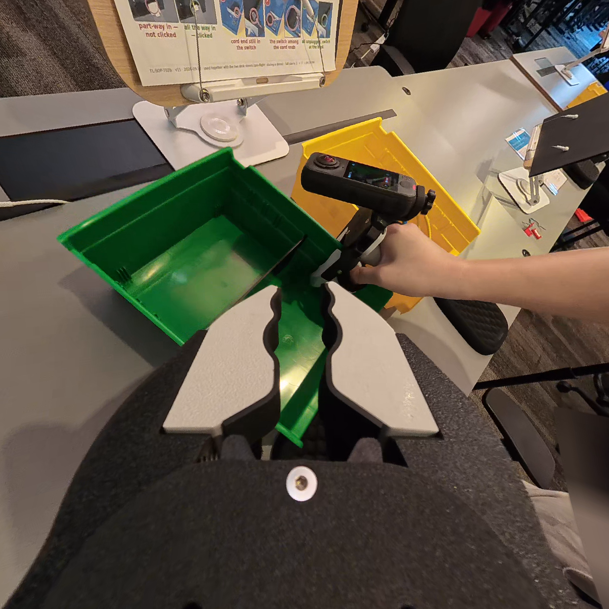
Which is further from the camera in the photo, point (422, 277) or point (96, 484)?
point (422, 277)

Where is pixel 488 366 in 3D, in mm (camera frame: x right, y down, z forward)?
(1076, 362, 1491)

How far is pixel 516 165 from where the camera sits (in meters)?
0.943

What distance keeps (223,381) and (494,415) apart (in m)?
0.751

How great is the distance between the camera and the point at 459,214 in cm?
46.6

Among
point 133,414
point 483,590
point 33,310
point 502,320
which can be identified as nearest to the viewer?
point 483,590

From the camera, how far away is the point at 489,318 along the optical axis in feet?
1.690

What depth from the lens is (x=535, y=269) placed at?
269 millimetres

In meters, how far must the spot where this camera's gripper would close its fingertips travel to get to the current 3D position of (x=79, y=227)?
0.224

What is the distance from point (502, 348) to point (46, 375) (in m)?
2.009

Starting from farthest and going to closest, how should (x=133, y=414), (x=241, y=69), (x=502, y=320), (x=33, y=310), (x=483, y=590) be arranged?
(x=502, y=320), (x=241, y=69), (x=33, y=310), (x=133, y=414), (x=483, y=590)

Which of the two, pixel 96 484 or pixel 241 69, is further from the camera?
pixel 241 69

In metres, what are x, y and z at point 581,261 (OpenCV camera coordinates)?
(0.276, -0.043, 0.255)

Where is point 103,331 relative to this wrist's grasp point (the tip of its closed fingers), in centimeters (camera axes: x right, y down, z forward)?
(-22.8, 3.9, 14.7)

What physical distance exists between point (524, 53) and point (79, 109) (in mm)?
2290

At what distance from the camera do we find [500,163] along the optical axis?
904mm

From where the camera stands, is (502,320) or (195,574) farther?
(502,320)

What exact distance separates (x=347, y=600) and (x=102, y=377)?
1.084ft

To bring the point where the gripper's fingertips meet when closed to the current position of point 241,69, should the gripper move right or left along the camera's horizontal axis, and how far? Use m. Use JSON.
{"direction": "left", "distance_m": 0.072}

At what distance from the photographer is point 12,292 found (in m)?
0.273

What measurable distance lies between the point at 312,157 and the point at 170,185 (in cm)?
15.7

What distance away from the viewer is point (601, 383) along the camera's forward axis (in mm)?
1756

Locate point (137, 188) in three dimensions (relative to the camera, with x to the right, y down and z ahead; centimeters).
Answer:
(-23.9, -16.5, 36.4)

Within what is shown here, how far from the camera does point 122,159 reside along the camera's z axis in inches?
14.59

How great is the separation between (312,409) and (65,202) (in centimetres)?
39.8

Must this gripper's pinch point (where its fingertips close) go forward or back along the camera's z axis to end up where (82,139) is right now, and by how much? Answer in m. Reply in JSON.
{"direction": "forward", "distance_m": 0.216}

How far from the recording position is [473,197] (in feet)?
2.288
